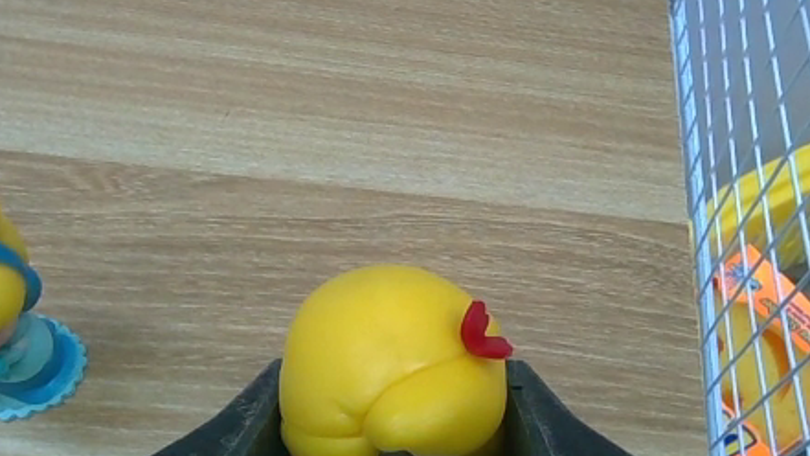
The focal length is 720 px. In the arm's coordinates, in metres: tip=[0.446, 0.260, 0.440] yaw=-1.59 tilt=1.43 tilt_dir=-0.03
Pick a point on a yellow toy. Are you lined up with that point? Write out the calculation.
Yellow toy: pixel (393, 364)
Going straight down, the gripper lands at: (403, 377)
Offset right in the picture ≈ -0.001 m
Offset up in the picture ≈ -0.015 m
Picture right, in the arm's axes = (cos(yaw), sin(yaw)) = (cos(-1.59), sin(-1.59)) = (-0.019, -1.000)
Picture up, in the arm's axes = (-sin(yaw), cos(yaw)) = (1.000, -0.019)
Move = offset right · picture right + offset up · picture up = -0.001 · (-0.019, -1.000) + (-0.015) · (1.000, -0.019) = (-0.015, 0.001) m
Target = tip + move = (0.446, 0.260) + (-0.015, 0.001) = (0.431, 0.261) m
Distance to move = √((-0.015)² + 0.001²) = 0.015 m
Lined up (within 0.02 m)? 0.015 < 0.02, so yes
